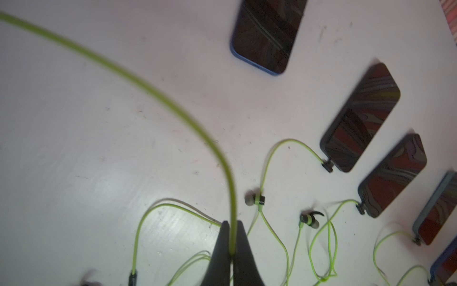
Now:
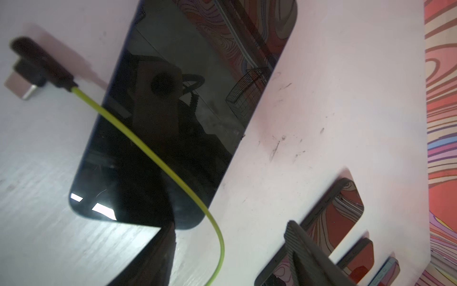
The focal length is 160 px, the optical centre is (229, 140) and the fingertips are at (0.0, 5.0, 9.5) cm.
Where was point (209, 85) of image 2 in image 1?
out of view
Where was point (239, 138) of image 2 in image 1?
[301, 18]
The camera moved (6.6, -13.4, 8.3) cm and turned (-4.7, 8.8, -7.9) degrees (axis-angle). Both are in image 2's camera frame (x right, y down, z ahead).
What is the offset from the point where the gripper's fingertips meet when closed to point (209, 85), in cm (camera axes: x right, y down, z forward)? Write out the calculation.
In image 1: out of view, so can't triangulate
Depth ≈ 8.6 cm
Right of the camera ≈ -1.1 cm
Down from the camera ≈ -2.7 cm
Offset = (right, down, depth) - fingertips = (-1.1, -2.7, 8.6) - (0.0, 5.0, 9.5) = (-1.1, -7.7, -0.9) cm
Between the fingers? no
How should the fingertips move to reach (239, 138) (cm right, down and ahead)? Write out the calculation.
In image 1: (301, 18)
Lens distortion: small, but non-square pixels can throw off triangulation
Depth ≈ 10.1 cm
Right of the camera = (x - centre x) · depth / focal length = (239 - 229) · 10.1 / 160 = 0.6 cm
Down from the camera = (y - centre y) · depth / focal length = (138 - 140) · 10.1 / 160 = -0.1 cm
Offset = (right, down, depth) - fingertips = (0.6, -0.1, 10.1) - (0.0, 5.0, 9.5) = (0.6, -5.1, 0.6) cm
Between the fingers? no
